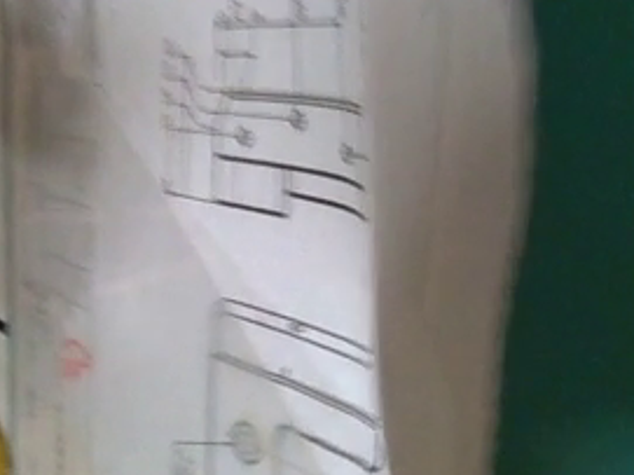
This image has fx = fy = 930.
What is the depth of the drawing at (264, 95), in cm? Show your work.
Actual size: about 3.5 cm
Edge pixels: (264, 17), (264, 214)
Size in pixels = 214 - 17 = 197 px
Depth = focal length * actual size / size in pixels = 930 * 3.5 / 197 = 16.5 cm
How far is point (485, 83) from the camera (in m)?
0.12
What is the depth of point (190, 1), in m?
0.18
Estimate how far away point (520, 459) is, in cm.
12.9
